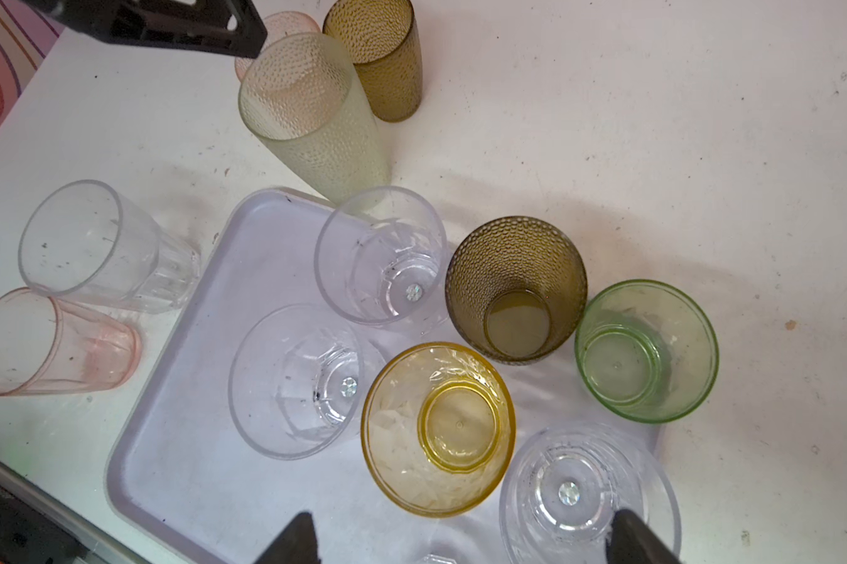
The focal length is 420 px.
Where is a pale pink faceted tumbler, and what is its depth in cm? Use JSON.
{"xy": [76, 354], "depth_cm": 31.3}
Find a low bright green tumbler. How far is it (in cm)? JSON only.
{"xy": [646, 346], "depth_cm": 29.5}
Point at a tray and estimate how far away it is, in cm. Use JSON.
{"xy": [211, 497], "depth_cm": 32.4}
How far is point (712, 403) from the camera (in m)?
0.29
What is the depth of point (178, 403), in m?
0.35
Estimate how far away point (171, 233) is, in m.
0.40
